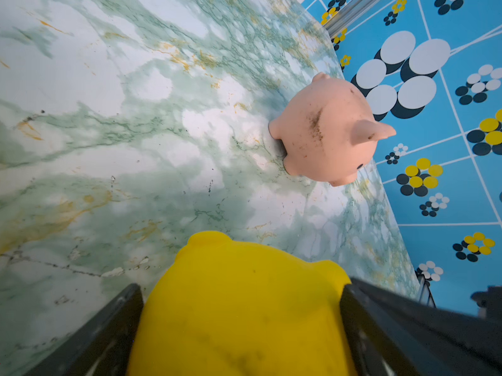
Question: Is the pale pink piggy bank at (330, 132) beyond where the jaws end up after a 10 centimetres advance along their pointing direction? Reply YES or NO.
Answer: YES

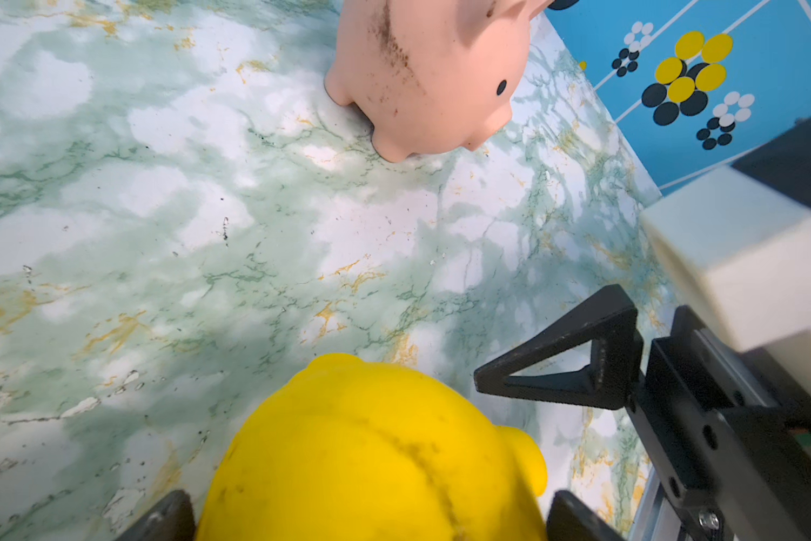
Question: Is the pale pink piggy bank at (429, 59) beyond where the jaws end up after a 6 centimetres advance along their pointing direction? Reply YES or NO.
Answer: YES

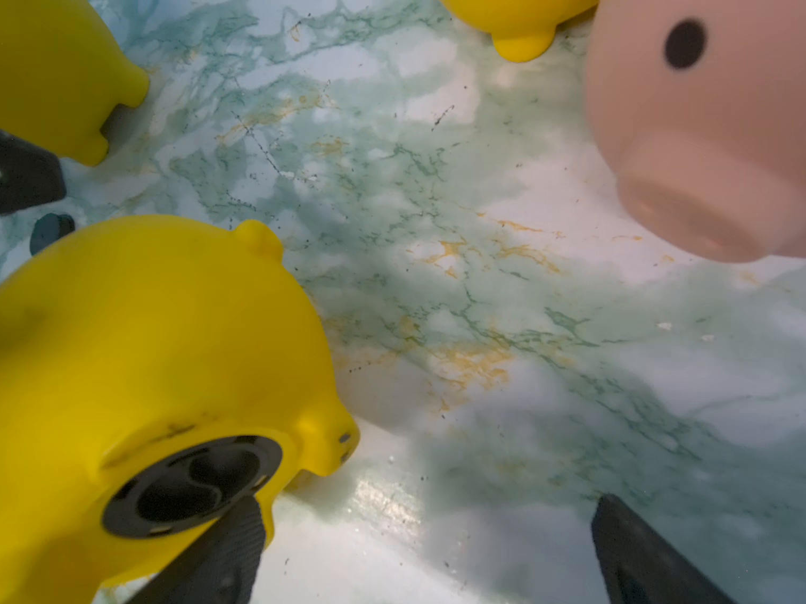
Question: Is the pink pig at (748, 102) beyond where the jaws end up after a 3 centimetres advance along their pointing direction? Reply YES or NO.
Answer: NO

